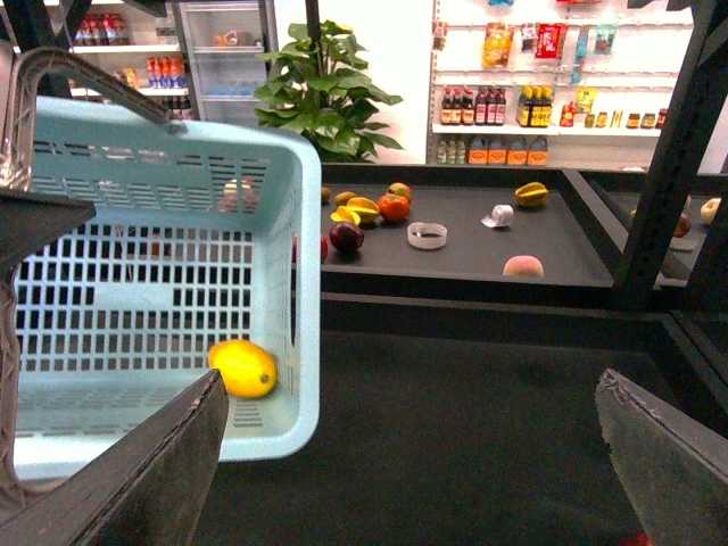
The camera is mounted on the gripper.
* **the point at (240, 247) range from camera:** 0.577 meters
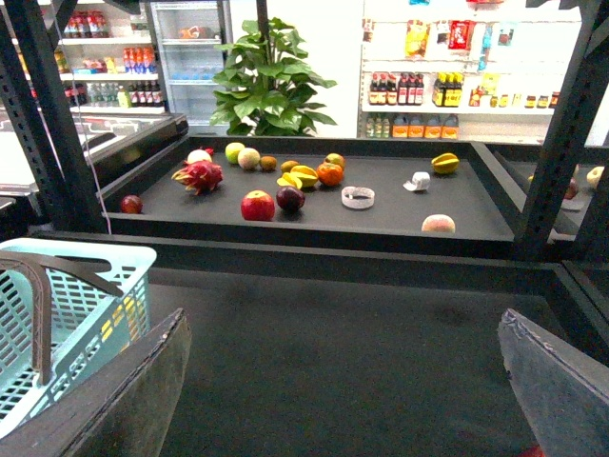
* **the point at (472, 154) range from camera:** 1.415 meters
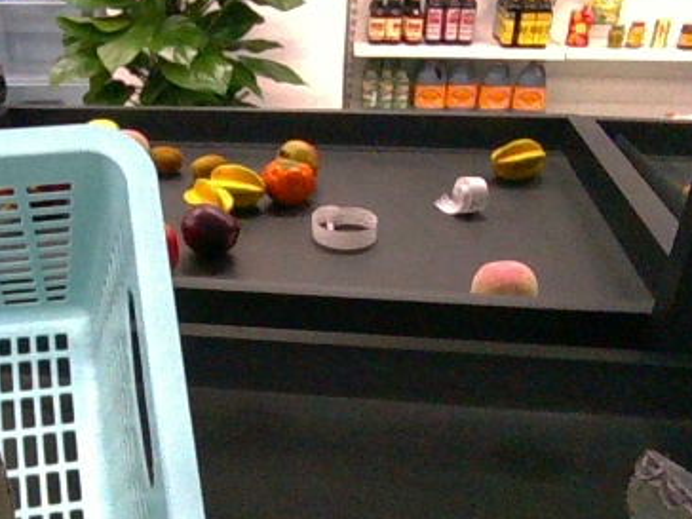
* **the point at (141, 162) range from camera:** 0.407 meters
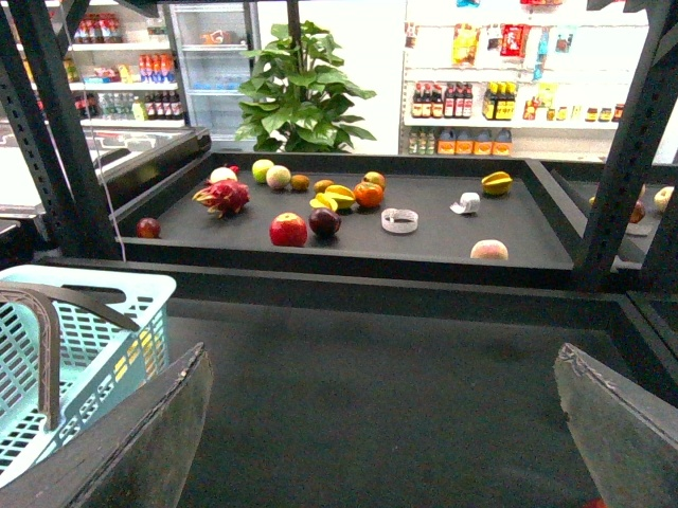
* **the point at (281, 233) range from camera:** 1.051 meters
